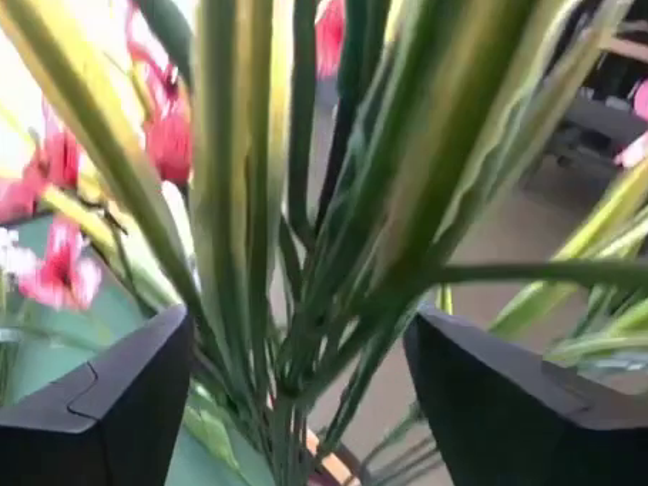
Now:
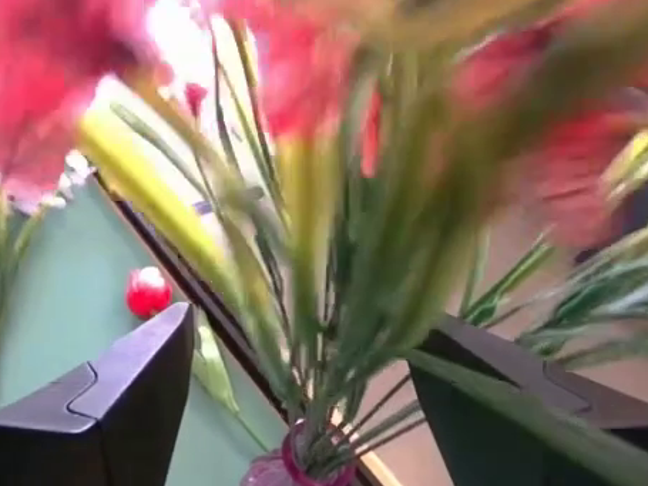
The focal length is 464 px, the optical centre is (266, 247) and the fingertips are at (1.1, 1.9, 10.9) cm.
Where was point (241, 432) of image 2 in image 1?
out of view
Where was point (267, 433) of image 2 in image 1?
out of view
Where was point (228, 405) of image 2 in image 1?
[228, 462]
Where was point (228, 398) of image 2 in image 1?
[227, 455]
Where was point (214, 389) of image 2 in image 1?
[212, 445]
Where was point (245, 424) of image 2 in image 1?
[245, 479]
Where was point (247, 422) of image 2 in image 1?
[246, 478]
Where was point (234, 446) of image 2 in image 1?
out of view
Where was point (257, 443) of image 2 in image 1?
out of view
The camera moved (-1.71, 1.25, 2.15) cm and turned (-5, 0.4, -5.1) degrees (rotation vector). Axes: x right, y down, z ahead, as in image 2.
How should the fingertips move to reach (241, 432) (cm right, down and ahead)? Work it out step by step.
Same point in image 1: out of view, so can't triangulate
Estimated depth: about 34.7 cm
Right of the camera = (x - centre x) * depth / focal length = (241 - 266) * 34.7 / 464 = -1.9 cm
Down from the camera = (y - centre y) * depth / focal length = (432 - 247) * 34.7 / 464 = 13.8 cm
From the fingertips = (right, down, depth) - fingertips = (-1.9, 13.8, 34.7) - (1.1, 1.9, 10.9) = (-3.0, 11.9, 23.8) cm
Between the fingers? no
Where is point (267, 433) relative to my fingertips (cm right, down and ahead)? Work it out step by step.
Same point in image 1: out of view, so can't triangulate
Estimated depth: about 34.7 cm
Right of the camera = (x - centre x) * depth / focal length = (267 - 266) * 34.7 / 464 = 0.1 cm
Down from the camera = (y - centre y) * depth / focal length = (433 - 247) * 34.7 / 464 = 13.9 cm
From the fingertips = (right, down, depth) - fingertips = (0.1, 13.9, 34.7) - (1.1, 1.9, 10.9) = (-1.0, 12.0, 23.8) cm
Between the fingers? no
